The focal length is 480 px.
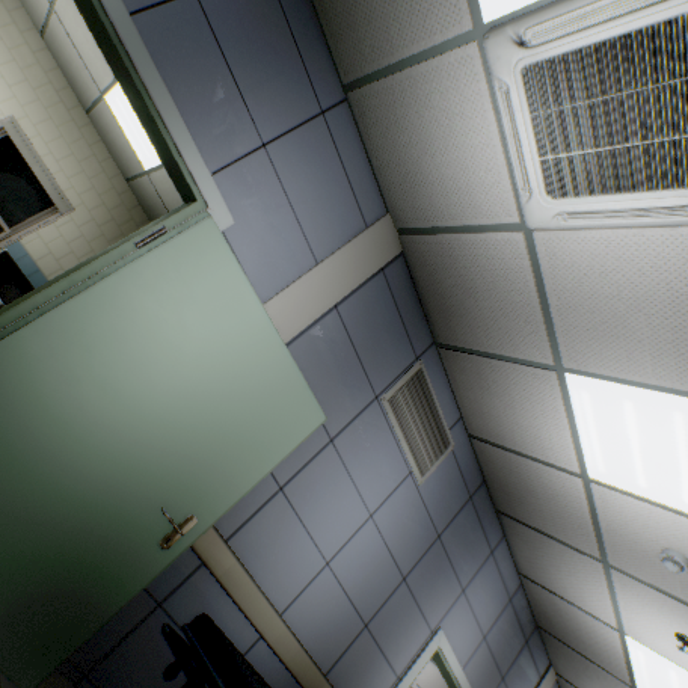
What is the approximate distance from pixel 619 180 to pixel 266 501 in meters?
2.62

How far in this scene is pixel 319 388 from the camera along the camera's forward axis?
329 cm

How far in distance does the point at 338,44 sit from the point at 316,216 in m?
1.00

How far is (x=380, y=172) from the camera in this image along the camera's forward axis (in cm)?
322

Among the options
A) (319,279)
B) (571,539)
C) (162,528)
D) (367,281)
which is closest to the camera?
(162,528)

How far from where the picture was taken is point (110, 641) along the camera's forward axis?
262 cm

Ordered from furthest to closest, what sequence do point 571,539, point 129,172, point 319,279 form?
point 129,172 → point 571,539 → point 319,279

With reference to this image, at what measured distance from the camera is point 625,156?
215 centimetres

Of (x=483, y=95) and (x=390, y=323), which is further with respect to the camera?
(x=390, y=323)

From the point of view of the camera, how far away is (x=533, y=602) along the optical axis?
220 inches

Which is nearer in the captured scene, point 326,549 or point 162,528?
point 162,528

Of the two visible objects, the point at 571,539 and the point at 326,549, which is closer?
the point at 326,549

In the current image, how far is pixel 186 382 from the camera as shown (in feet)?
8.17

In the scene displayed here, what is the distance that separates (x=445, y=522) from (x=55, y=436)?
3442mm

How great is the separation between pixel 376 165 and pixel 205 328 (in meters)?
1.61

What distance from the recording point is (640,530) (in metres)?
3.65

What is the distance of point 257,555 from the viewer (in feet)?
10.4

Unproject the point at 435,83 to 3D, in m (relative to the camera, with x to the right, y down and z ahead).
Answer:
(0.47, -1.38, 2.58)

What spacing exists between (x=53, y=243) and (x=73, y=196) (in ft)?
2.35

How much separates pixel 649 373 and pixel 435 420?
1669 mm

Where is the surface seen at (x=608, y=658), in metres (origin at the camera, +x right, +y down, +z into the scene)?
(2.54, 3.07, 5.15)

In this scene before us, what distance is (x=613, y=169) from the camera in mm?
2221

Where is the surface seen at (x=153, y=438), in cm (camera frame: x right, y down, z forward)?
(-99, 48, 241)
